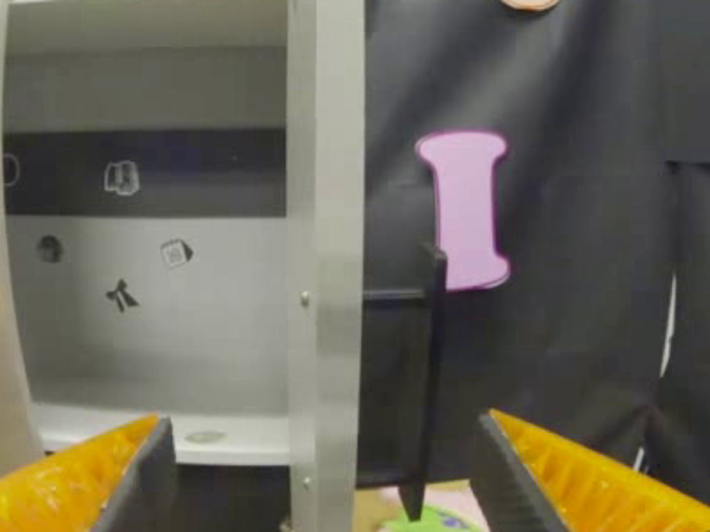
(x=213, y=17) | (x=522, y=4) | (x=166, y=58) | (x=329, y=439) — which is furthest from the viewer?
(x=522, y=4)

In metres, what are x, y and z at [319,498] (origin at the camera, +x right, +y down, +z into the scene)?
(-0.012, 0.101, 0.204)

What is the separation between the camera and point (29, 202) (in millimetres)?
719

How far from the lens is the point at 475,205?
40.03 inches

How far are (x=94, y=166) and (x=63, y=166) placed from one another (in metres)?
0.046

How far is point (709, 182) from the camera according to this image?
3.169ft

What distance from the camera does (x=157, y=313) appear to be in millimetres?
792

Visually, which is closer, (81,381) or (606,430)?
(81,381)

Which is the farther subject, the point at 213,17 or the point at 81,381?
the point at 81,381

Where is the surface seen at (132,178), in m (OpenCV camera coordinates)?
(-0.304, -0.131, 0.737)

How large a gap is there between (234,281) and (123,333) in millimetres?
191

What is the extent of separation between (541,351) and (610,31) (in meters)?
0.764

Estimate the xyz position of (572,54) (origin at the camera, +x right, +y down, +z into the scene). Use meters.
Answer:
(0.436, -0.457, 1.006)

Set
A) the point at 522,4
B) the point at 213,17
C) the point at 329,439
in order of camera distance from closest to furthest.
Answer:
the point at 329,439
the point at 213,17
the point at 522,4

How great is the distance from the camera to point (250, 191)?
0.765m

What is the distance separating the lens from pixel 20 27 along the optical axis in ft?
1.472

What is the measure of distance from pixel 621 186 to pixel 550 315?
1.077 feet

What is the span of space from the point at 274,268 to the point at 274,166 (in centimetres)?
16.2

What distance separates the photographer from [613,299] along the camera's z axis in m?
1.118

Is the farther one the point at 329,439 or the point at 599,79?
the point at 599,79

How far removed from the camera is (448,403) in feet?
3.653

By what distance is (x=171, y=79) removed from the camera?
0.695 meters

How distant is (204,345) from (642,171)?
3.020 feet
